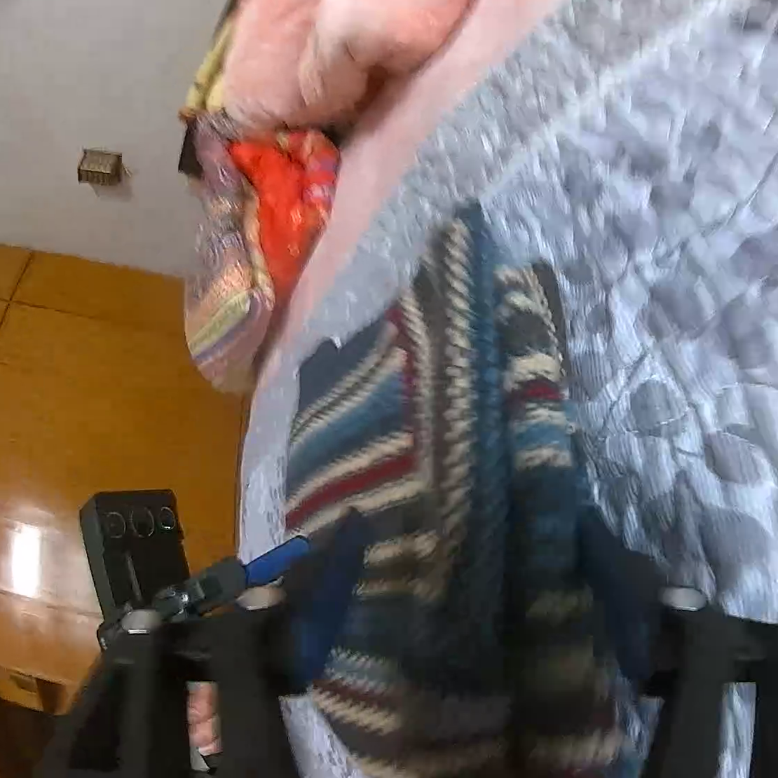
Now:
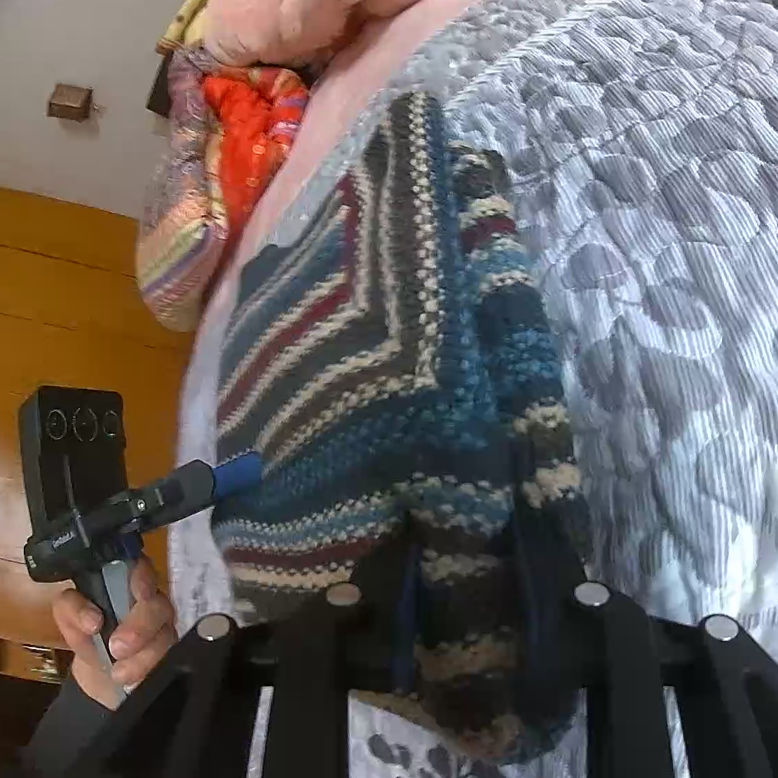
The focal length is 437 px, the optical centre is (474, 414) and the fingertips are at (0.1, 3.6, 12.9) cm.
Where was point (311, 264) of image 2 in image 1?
[372, 409]
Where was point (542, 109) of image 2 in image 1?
[588, 210]
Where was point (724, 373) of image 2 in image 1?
[777, 527]
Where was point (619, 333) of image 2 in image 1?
[681, 488]
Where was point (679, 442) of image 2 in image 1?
[730, 594]
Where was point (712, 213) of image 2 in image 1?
[772, 352]
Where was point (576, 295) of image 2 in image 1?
[639, 440]
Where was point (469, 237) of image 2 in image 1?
[508, 407]
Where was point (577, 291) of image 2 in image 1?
[640, 436]
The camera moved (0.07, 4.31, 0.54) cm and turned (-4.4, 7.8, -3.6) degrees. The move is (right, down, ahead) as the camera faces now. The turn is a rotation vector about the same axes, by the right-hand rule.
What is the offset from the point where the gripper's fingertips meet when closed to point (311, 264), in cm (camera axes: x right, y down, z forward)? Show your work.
Same point in image 1: (372, 409)
Lens distortion: too large to triangulate
Depth ≈ 19.5 cm
Right of the camera ≈ -8.0 cm
Down from the camera ≈ -7.4 cm
Offset = (right, down, depth) - fingertips = (-8.0, -7.4, 19.5) - (0.1, 3.6, 12.9) = (-8.1, -11.0, 6.6) cm
If I closed now, would that point be between the fingertips? no
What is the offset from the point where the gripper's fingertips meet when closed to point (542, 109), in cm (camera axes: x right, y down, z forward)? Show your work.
Same point in image 1: (588, 210)
Lens distortion: too large to triangulate
Depth ≈ 16.6 cm
Right of the camera ≈ 3.2 cm
Down from the camera ≈ -14.3 cm
Offset = (right, down, depth) - fingertips = (3.2, -14.3, 16.6) - (0.1, 3.6, 12.9) = (3.1, -17.9, 3.7) cm
If I closed now, would that point be between the fingertips? no
